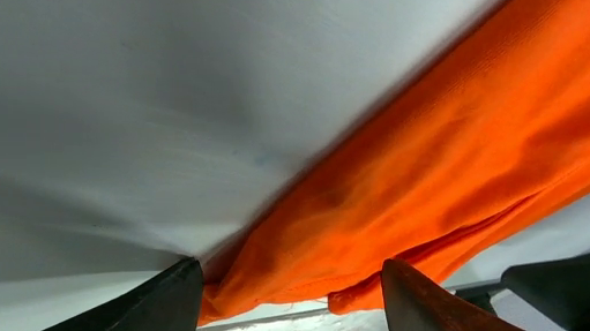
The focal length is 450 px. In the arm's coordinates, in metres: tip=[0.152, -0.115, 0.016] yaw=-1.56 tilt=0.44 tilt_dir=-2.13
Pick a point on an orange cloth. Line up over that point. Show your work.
Orange cloth: at (549, 103)
Going straight down, the gripper lands at: (289, 262)
Gap right in the image ≈ 0.081 m
Gap up in the image ≈ 0.040 m
Image right, in the arm's axes = (cos(yaw), sin(yaw)) = (cos(-1.56), sin(-1.56)) = (0.011, -1.000)
Image up, in the arm's axes = (-sin(yaw), cos(yaw)) = (1.000, 0.011)
Move = gap right * image right + gap up * image up = 0.081 * (0.011, -1.000) + 0.040 * (1.000, 0.011) = (0.041, -0.081) m
New position = tip + move = (0.152, -0.115) + (0.041, -0.081) = (0.193, -0.196) m
Distance to move = sqrt(0.041^2 + (-0.081)^2) = 0.091 m
Lined up already (within 0.02 m)? 0.091 >= 0.02, so no
